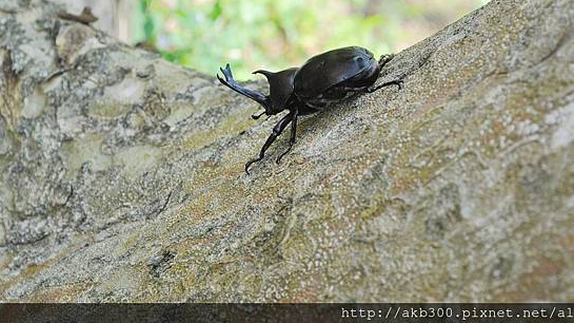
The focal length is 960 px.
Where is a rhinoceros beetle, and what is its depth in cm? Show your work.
Position in the image: (312, 87)
Endpoints: (253, 116), (392, 57)
Span in pixels = sqrt((392 - 253)^2 + (116 - 57)^2) = 151 px
Physical span ≈ 4.6 cm
Distance = focal length * physical span / span in pixels = 960 * 4.6 / 151 = 29.2 cm
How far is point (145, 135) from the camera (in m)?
0.337
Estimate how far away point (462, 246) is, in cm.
22.0
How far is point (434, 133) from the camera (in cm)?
23.7
